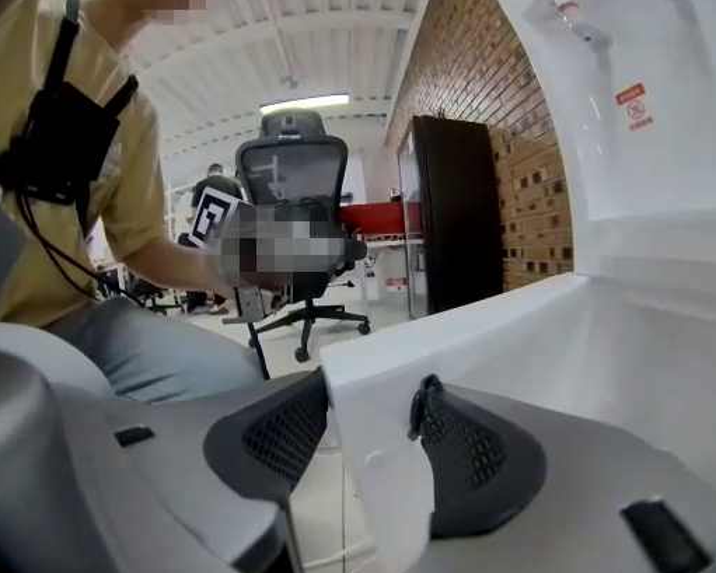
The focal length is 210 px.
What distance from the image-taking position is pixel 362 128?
10.209 feet

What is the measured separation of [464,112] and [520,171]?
2.011 feet

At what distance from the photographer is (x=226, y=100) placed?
2.178 meters

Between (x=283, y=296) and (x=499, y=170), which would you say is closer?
(x=283, y=296)

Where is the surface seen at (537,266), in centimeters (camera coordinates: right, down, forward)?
(72.9, -7.0, 68.7)

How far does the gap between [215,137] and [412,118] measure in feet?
12.688

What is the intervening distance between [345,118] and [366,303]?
11.135ft

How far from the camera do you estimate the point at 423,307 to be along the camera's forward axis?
97.3 cm

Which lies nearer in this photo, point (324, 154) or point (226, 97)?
point (324, 154)

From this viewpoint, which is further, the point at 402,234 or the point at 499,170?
the point at 402,234

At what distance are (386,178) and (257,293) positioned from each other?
3966 mm

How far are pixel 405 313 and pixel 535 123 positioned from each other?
50.30 inches

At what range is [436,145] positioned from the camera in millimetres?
779

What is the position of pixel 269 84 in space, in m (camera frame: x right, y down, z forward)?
(-1.277, -2.695, 2.076)

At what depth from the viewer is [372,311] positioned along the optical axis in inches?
60.82

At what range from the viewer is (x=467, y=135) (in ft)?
2.530

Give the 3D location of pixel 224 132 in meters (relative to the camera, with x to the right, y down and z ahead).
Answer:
(-2.325, -2.545, 2.783)

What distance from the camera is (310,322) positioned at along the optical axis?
109.9 centimetres

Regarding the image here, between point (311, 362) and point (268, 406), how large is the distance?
2.955 ft

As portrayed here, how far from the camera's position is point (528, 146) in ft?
1.904

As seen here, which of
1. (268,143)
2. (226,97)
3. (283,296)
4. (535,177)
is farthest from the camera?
(226,97)

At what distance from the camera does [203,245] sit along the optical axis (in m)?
0.213

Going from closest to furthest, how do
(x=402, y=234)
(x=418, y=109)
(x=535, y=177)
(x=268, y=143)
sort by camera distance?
(x=535, y=177) < (x=268, y=143) < (x=402, y=234) < (x=418, y=109)
